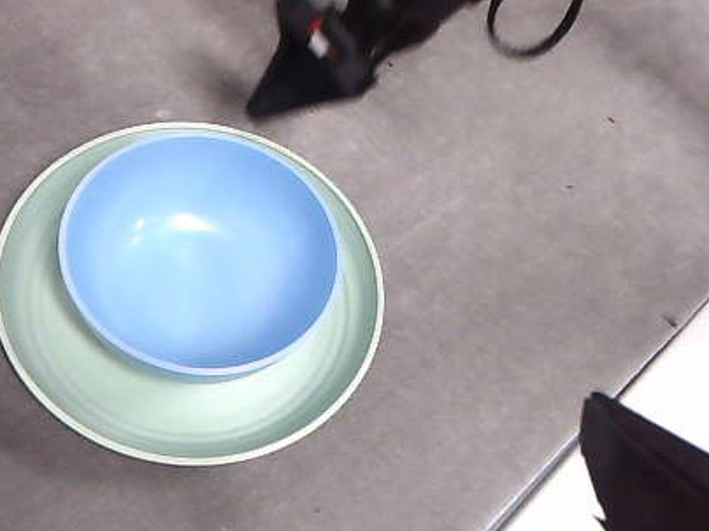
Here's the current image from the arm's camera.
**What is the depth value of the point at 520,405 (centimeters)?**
~44.9 cm.

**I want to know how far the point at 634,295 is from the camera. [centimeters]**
~51.0 cm.

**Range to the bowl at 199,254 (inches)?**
~17.0 in.

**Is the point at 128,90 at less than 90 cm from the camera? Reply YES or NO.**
YES.

